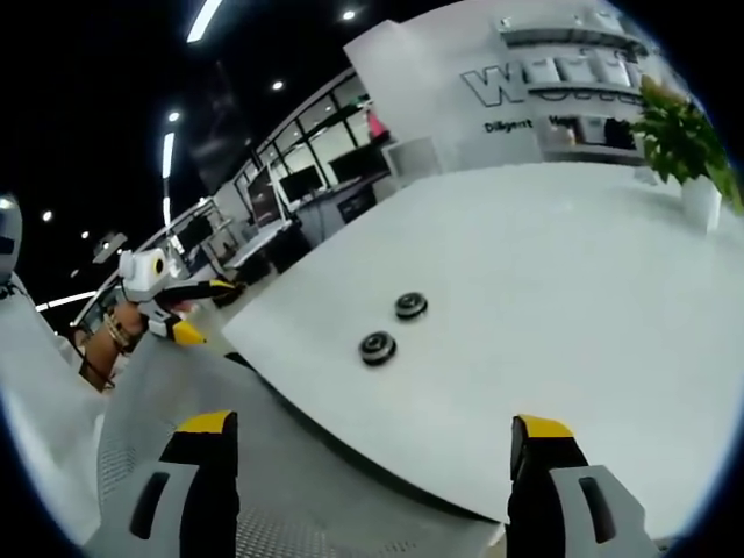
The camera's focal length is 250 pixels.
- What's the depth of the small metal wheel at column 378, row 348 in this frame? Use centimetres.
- Roughly 26.9 cm from the viewpoint.
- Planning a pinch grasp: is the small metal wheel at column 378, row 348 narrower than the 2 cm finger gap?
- No
